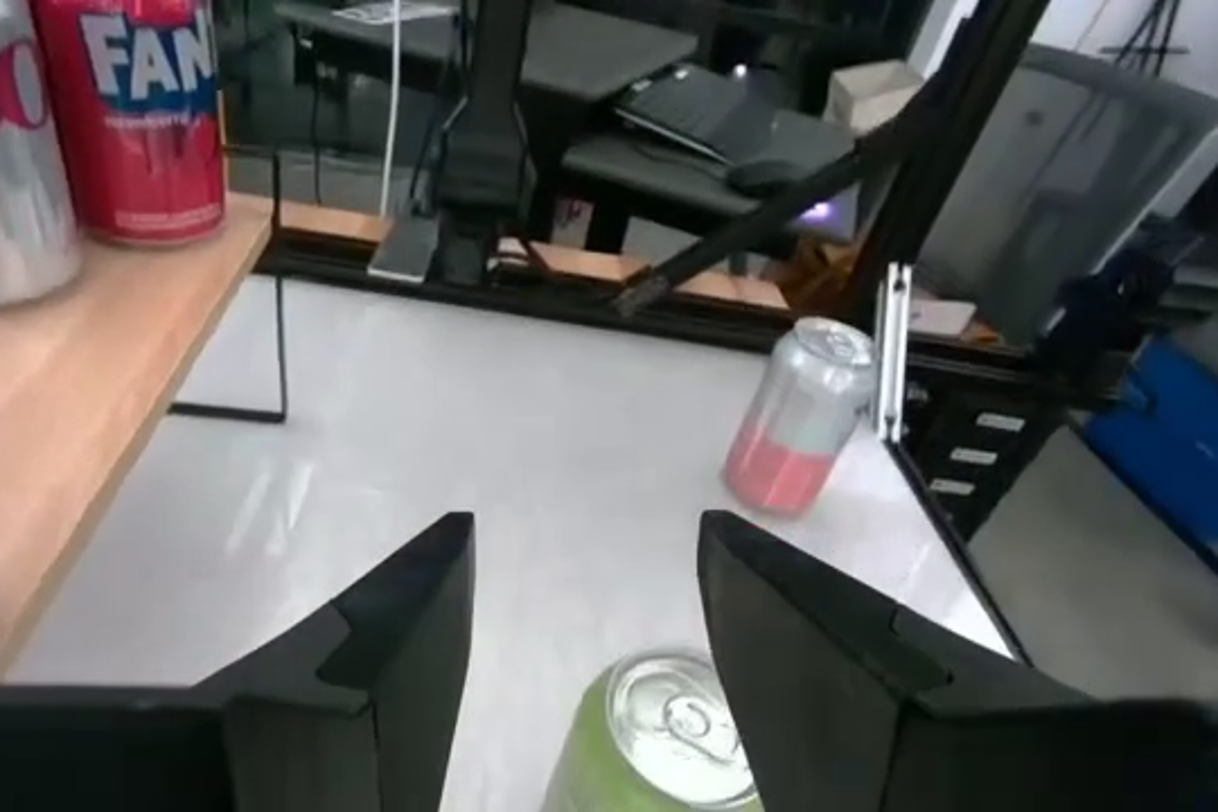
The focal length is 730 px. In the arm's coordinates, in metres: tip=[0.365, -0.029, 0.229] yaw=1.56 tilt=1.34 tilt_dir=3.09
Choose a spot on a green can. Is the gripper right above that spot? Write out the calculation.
Green can: at (657, 734)
Spot straight below the gripper: below the picture
Gap right in the picture ≈ 0.053 m
Gap up in the picture ≈ 0.047 m
Picture right, in the arm's axes = (cos(yaw), sin(yaw)) = (cos(1.56), sin(1.56)) = (0.011, 1.000)
Picture up, in the arm's axes = (-sin(yaw), cos(yaw)) = (-1.000, 0.011)
Move = gap right × picture right + gap up × picture up = 0.053 × (0.011, 1.000) + 0.047 × (-1.000, 0.011) = (-0.046, 0.054) m
New position = tip + move = (0.365, -0.029) + (-0.046, 0.054) = (0.319, 0.025) m
Length of the move = √((-0.046)² + 0.054²) = 0.071 m
Lined up (within 0.02 m)? 0.071 ≥ 0.02, so no
